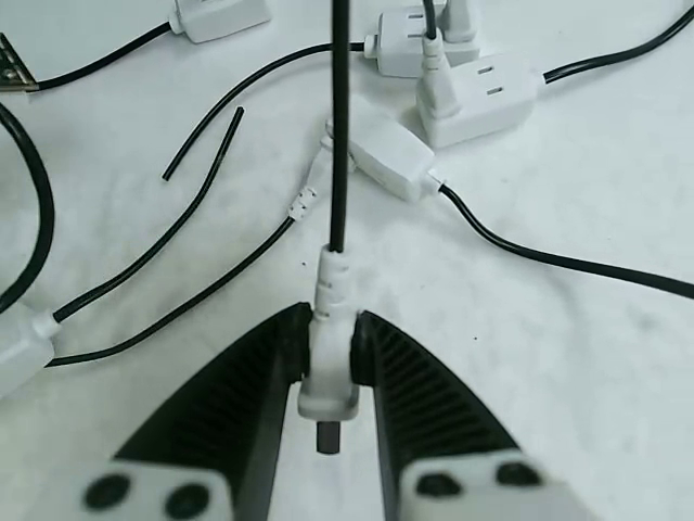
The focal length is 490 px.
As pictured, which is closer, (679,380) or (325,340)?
(325,340)

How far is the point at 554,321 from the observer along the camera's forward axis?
197mm

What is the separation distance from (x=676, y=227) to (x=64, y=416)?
0.887 ft

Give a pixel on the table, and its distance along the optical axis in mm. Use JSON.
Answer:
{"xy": [607, 411], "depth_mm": 182}

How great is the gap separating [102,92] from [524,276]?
0.246m

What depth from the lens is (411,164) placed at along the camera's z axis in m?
0.204

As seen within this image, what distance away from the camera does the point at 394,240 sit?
0.722 ft

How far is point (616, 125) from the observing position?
0.222 meters

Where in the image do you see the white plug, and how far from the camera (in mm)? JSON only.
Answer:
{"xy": [329, 376], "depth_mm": 133}

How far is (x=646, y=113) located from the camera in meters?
0.222

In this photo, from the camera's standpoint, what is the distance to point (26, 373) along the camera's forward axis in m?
0.220

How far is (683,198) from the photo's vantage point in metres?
0.206

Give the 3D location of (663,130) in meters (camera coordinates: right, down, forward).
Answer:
(0.142, -0.055, 0.218)

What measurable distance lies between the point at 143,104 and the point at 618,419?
0.885 ft

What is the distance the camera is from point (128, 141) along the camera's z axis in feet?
0.868

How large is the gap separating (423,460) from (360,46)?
0.222 meters

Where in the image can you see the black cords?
(159, 246)

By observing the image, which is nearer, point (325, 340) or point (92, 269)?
point (325, 340)

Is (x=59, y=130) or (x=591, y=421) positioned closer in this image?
(x=591, y=421)

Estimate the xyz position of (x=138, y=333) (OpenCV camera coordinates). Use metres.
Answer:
(-0.092, 0.036, 0.224)
